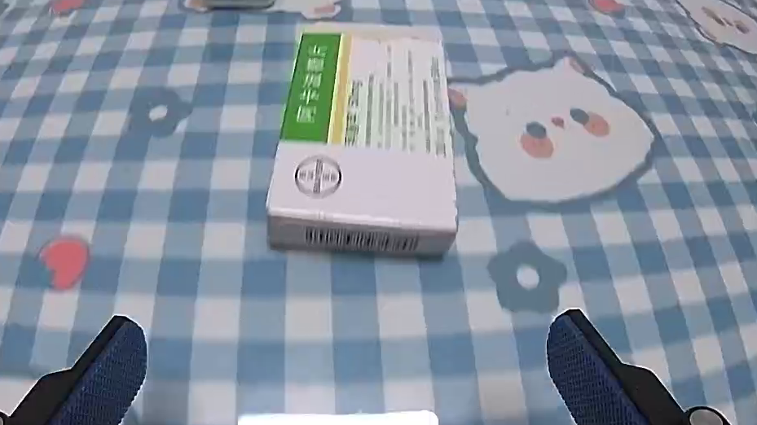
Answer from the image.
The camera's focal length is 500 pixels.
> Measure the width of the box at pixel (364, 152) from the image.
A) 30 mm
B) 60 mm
B
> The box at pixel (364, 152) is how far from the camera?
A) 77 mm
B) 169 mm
B
